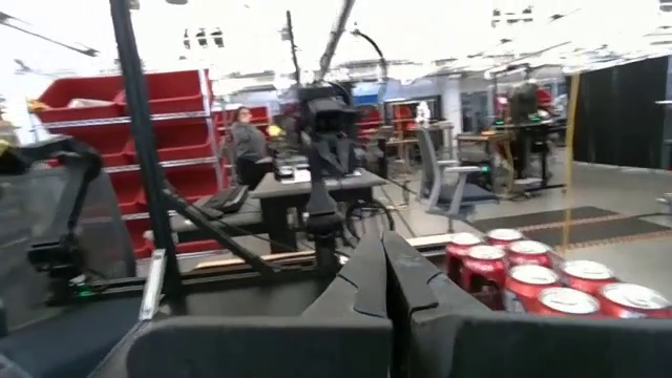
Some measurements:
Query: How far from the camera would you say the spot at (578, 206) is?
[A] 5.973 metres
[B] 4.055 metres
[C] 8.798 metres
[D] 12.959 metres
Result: [B] 4.055 metres
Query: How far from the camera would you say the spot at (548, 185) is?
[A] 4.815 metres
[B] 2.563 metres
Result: [A] 4.815 metres
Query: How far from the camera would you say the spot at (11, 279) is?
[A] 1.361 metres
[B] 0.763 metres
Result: [B] 0.763 metres
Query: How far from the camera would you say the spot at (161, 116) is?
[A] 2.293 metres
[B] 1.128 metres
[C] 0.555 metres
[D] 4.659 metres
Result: [A] 2.293 metres
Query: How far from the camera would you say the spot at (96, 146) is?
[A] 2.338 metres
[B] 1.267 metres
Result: [A] 2.338 metres
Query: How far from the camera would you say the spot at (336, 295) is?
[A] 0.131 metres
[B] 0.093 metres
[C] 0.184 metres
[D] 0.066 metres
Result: [D] 0.066 metres
